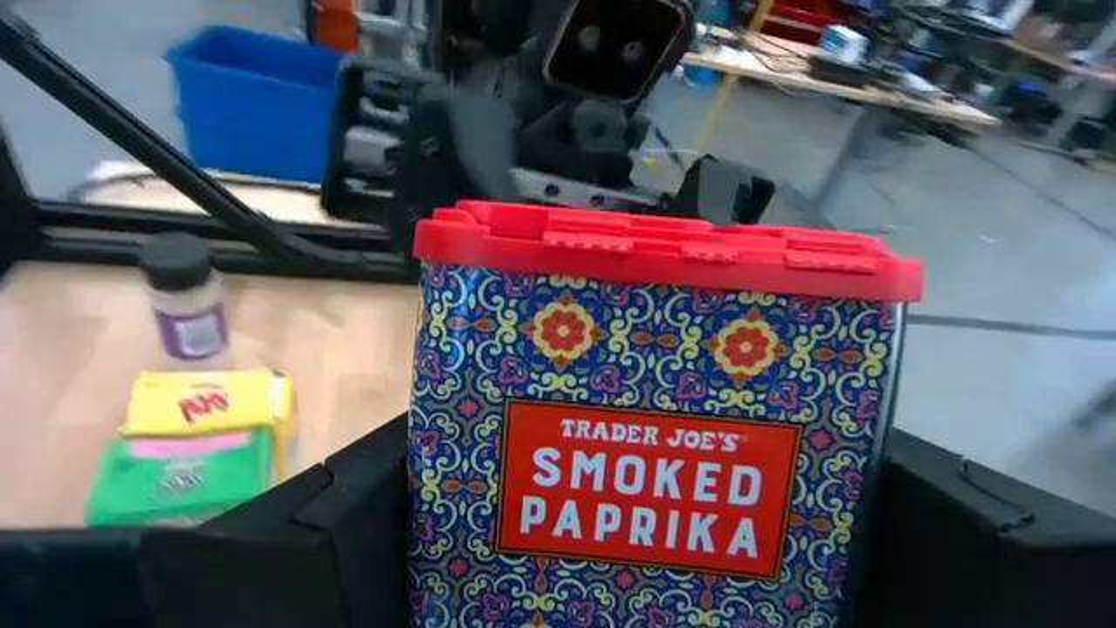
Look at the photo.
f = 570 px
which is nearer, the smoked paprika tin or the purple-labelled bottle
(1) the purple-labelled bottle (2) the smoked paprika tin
(2)
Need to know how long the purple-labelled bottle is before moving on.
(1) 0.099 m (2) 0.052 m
(1)
